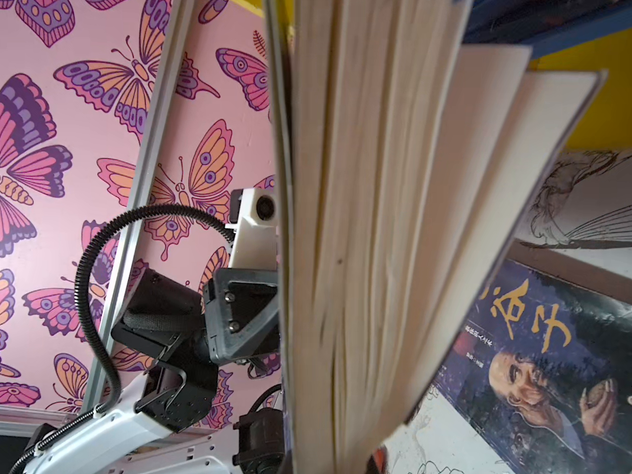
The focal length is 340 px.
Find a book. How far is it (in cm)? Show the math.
Location: (573, 375)
Edges: (510, 467), (625, 279)
Size in the image = √((625 − 510)² + (467 − 279)²) = 220 px
Real size ≈ 16.1 cm
Depth = focal length × real size ÷ size in the image = 340 × 16.1 ÷ 220 = 24.9 cm
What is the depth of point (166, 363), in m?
0.34
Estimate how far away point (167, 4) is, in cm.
56.6
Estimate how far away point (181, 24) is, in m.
0.56
